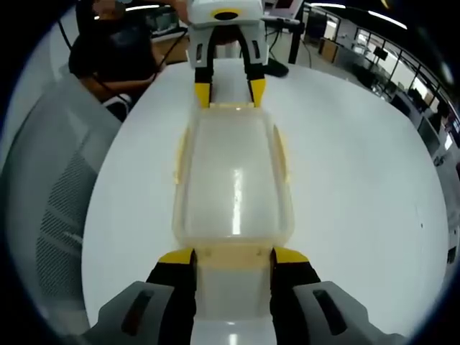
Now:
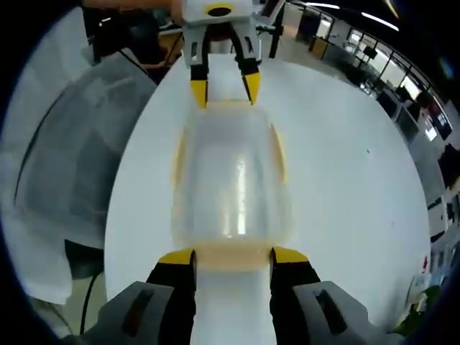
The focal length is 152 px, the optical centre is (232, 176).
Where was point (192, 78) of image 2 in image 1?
moved
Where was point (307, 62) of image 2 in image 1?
[317, 66]
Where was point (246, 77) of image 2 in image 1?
moved
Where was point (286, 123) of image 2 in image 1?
[348, 231]
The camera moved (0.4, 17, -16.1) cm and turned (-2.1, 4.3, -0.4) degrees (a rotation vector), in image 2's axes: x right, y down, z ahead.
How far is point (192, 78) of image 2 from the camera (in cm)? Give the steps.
In image 1: it moved, so can't triangulate
Depth ≈ 16.7 cm
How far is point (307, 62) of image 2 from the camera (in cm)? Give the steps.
In image 1: (317, 66)
Lens distortion: too large to triangulate
Depth ≈ 243.6 cm
